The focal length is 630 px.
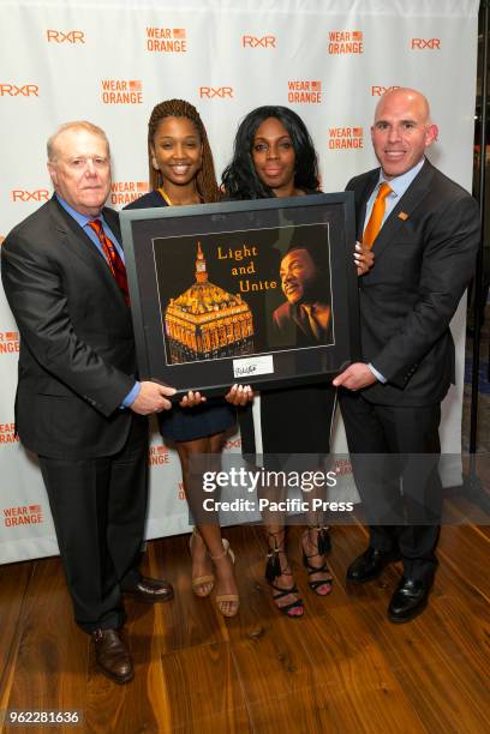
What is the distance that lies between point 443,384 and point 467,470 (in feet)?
4.44

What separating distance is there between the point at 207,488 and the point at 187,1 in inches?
79.7

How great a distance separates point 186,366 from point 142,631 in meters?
1.12

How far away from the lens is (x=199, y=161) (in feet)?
7.28

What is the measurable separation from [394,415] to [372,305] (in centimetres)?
42

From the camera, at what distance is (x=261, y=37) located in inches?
109

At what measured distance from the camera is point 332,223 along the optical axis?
2.03m

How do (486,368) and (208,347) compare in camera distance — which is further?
(486,368)

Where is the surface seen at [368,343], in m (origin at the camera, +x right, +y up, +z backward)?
(0.44, 0.08, -2.28)

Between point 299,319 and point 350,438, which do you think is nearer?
point 299,319

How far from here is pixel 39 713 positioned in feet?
6.76

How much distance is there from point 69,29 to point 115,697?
253 cm

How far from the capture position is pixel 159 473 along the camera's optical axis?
10.3 feet

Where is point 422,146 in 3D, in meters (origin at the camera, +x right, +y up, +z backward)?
(0.60, 0.75, -2.16)

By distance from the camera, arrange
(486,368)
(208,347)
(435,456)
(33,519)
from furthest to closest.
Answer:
(486,368)
(33,519)
(435,456)
(208,347)

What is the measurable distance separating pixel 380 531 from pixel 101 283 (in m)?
1.59

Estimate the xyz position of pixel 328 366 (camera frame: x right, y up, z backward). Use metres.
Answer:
(0.28, 0.00, -2.13)

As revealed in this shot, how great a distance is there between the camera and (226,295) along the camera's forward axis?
201 centimetres

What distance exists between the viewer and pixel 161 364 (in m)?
2.00

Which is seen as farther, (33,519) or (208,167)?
(33,519)

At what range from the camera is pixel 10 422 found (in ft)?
9.39

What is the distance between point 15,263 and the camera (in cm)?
187

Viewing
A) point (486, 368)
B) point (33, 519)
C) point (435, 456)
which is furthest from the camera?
point (486, 368)
